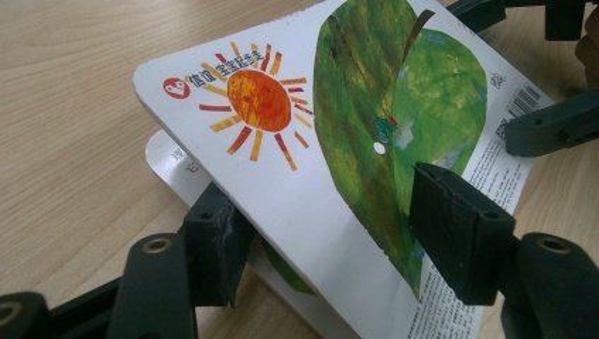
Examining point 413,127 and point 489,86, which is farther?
point 489,86

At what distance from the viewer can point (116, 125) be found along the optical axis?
139 mm

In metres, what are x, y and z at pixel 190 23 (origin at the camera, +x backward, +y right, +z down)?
(-0.178, -0.064, -0.085)

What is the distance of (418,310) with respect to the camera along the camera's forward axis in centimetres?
8.5

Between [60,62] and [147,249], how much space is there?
13.8 centimetres

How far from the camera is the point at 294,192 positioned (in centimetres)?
8.3

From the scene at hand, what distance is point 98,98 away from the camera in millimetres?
144

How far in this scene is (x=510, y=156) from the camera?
14.8 centimetres

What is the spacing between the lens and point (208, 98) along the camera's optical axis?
84 mm

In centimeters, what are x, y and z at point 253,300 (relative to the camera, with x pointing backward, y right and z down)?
(-11.5, -1.7, 4.9)

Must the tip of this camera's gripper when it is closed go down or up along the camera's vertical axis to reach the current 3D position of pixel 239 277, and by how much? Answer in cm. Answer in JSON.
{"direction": "down", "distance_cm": 2.1}

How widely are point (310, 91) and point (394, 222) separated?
0.159ft

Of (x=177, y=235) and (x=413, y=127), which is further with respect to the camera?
(x=413, y=127)

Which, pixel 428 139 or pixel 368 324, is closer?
pixel 368 324

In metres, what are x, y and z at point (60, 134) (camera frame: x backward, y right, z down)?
(-0.132, -0.105, -0.015)

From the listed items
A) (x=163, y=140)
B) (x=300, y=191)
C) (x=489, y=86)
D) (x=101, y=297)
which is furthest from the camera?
(x=489, y=86)

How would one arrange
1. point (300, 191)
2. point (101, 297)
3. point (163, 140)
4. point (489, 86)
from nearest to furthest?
point (101, 297)
point (300, 191)
point (163, 140)
point (489, 86)

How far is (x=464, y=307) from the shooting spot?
0.298 feet

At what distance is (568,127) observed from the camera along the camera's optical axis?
127 millimetres

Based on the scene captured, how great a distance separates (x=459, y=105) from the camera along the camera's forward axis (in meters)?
0.146

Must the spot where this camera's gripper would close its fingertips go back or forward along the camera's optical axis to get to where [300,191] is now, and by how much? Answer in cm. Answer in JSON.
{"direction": "back", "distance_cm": 3.0}

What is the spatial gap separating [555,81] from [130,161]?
0.279 m

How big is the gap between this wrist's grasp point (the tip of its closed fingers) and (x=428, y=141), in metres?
0.043

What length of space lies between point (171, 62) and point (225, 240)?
5.1 centimetres

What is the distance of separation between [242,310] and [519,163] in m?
0.145

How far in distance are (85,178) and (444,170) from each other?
0.136 m

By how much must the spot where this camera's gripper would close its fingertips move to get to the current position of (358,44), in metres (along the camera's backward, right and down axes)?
(-0.009, 0.014, -0.058)
